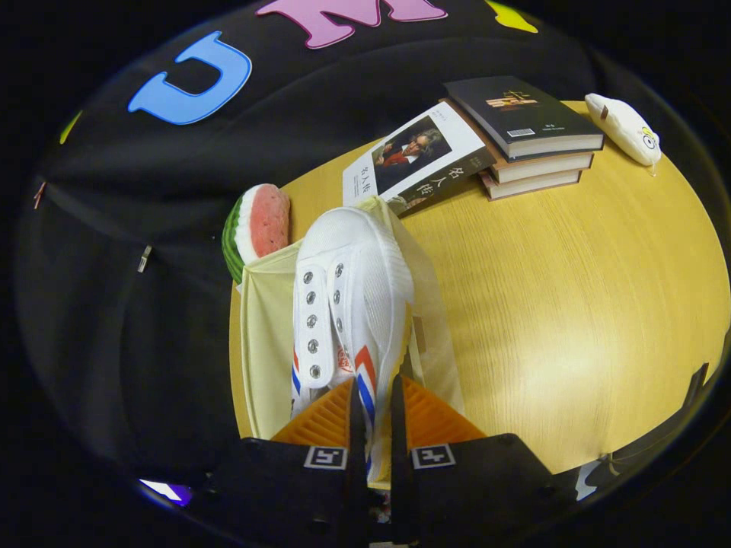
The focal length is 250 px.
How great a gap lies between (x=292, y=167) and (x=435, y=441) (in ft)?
2.575

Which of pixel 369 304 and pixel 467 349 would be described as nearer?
pixel 369 304

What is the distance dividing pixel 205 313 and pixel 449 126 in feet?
3.452

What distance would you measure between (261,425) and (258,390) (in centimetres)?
4.7

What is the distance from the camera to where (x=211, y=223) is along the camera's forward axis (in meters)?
0.787

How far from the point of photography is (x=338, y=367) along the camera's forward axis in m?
0.139

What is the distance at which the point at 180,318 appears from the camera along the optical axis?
76.0 centimetres

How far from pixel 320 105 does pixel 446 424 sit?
0.719 meters

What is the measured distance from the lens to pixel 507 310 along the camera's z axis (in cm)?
28.2

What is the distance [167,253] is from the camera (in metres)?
0.782

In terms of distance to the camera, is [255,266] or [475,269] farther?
[475,269]

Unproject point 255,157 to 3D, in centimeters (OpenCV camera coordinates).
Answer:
(-32.5, -39.0, 60.6)

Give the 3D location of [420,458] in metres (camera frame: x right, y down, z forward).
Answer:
(0.017, 0.068, 0.057)

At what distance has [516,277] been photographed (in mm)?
290

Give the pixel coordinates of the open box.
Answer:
(266, 335)

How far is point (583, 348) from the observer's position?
205 millimetres

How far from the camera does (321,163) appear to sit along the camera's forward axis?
675 millimetres

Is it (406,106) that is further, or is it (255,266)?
(406,106)
